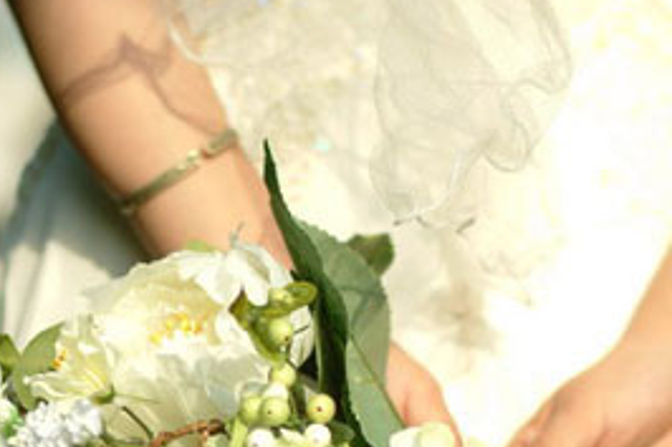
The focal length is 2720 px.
Q: How much farther away does the point at (x=668, y=236) sit than the green leaf at (x=344, y=316) (centimetres)? Leave out the unit.
A: 17.8
Q: How much farther away does the point at (x=622, y=309) sit than the white peony at (x=165, y=339) (centimetres)? Leave out the unit.
A: 16.2
Q: I need to know: is the point at (x=208, y=46) over 230 cm from the camera? Write 1 for yes and 0 for no.
A: 0
Q: Guess how far the point at (x=117, y=367) is from the lens. Give it in centimetres. Leave out the unit.
A: 104.7
Q: Please estimate how far the green leaf at (x=344, y=316) lies from the white peony at (x=165, y=339). Give it in centimetres. Leave out the unit.
A: 7.0
